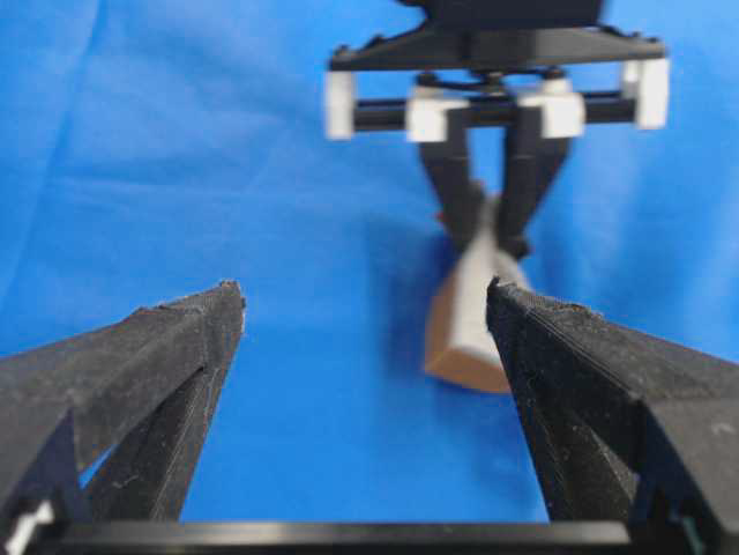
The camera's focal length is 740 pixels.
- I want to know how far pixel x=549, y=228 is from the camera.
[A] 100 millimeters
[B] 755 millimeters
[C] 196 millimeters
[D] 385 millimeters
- [D] 385 millimeters
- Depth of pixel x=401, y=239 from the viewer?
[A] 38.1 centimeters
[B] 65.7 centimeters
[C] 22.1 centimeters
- [A] 38.1 centimeters
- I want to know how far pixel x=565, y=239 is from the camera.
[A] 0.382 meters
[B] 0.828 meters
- [A] 0.382 meters
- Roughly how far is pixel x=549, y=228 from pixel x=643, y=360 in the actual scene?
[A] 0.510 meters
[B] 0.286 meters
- [B] 0.286 meters
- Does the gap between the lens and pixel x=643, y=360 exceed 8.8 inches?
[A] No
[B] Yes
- [A] No
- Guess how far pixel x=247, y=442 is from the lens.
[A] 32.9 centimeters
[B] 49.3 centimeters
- [A] 32.9 centimeters
